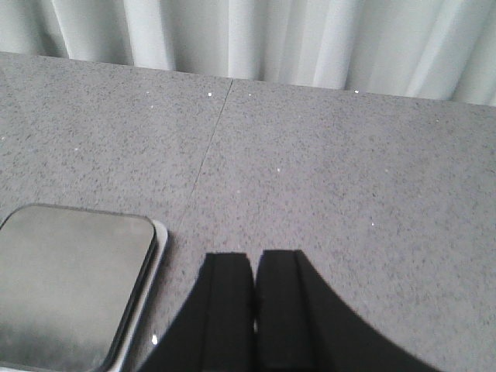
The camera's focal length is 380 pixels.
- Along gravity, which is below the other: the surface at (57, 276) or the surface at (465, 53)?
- the surface at (57, 276)
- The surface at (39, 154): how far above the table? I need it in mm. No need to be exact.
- 0 mm
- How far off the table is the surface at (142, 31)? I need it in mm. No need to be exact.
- 57 mm
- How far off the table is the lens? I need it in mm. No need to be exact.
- 315 mm
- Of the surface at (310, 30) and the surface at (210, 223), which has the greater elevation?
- the surface at (310, 30)
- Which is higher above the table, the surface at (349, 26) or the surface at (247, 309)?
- the surface at (247, 309)
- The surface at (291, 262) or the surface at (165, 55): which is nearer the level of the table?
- the surface at (165, 55)
